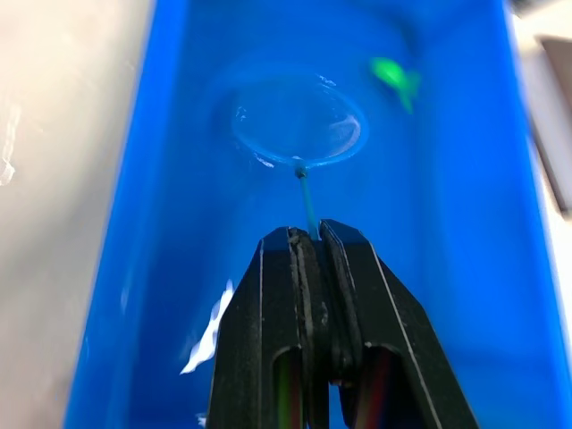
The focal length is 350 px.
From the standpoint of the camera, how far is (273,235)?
0.08 m

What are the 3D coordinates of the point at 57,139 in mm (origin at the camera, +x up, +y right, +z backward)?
(33, -103, -157)

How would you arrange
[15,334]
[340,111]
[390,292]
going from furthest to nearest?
[340,111], [15,334], [390,292]

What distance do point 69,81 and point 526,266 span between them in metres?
0.23

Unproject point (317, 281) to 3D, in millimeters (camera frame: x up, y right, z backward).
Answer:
(-13, 6, -66)

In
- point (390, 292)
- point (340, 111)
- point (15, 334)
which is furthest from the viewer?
point (340, 111)

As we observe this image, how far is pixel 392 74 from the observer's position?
0.22 meters

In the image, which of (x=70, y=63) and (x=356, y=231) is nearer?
(x=356, y=231)

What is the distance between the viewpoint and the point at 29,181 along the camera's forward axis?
14.8 cm

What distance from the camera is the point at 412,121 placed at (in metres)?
0.23

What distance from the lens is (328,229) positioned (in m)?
0.08

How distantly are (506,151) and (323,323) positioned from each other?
0.563ft

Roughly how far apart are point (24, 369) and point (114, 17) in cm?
16.8

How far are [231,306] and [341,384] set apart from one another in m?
0.02

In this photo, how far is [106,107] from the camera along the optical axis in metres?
0.17

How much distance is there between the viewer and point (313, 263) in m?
0.07

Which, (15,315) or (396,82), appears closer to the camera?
(15,315)

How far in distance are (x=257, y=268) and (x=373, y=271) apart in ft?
0.07

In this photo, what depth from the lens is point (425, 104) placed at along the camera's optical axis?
0.23 m

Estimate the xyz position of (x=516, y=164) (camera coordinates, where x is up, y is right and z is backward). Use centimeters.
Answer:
(2.5, 11.8, -17.7)

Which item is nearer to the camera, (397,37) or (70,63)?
(70,63)

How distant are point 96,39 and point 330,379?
0.633 feet

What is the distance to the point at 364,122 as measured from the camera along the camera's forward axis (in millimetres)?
210
